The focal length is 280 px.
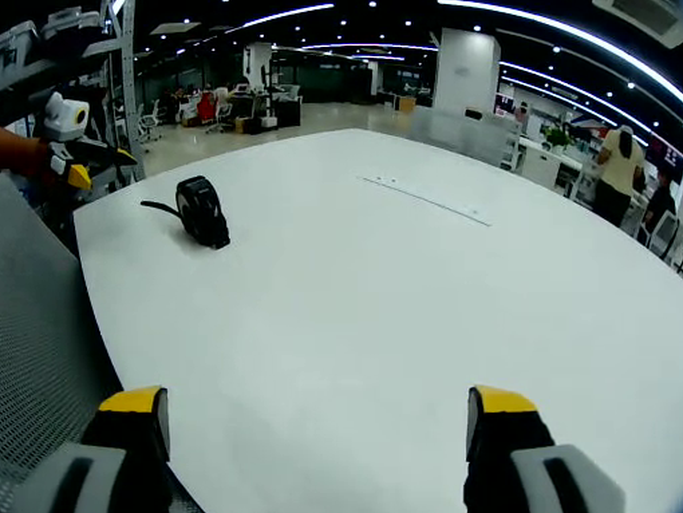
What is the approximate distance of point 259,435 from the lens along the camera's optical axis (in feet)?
0.573

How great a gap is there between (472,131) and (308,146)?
757 mm

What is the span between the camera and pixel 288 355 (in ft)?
0.790

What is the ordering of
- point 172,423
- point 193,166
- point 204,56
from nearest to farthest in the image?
point 172,423 < point 193,166 < point 204,56

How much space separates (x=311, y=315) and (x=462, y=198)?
47.7 cm

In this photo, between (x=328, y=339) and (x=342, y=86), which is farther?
(x=342, y=86)

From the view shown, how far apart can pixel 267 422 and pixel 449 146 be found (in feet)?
4.184

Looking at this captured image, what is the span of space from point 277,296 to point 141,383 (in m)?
0.172

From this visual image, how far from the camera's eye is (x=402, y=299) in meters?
0.315

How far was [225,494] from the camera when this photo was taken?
0.428 feet

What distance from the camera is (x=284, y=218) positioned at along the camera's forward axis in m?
0.446

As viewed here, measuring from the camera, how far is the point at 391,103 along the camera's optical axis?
5742 mm

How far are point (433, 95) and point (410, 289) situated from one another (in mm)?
6086

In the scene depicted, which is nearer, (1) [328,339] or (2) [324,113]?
(1) [328,339]

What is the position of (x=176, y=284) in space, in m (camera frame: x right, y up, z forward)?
(-0.198, -0.034, 0.298)

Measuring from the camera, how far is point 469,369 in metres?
0.239

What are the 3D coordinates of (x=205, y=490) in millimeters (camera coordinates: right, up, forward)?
(-90, -164, 129)

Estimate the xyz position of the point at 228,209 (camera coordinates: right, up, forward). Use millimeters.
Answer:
(-196, 83, 461)

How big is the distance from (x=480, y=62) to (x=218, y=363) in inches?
246.11

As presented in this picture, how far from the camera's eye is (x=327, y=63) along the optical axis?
210.53 inches

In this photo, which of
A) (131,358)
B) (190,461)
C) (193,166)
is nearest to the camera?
(190,461)

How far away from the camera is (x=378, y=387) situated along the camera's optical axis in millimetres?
221

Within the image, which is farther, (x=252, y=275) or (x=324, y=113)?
(x=324, y=113)
